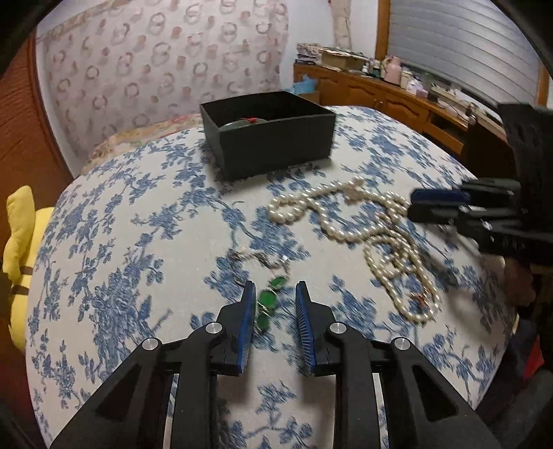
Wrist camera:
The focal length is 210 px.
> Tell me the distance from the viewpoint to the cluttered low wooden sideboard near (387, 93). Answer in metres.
1.065 m.
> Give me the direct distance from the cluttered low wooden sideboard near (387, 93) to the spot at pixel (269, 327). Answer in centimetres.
158.7 cm.
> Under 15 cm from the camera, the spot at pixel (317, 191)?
No.
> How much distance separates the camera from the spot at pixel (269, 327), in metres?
0.119 m.
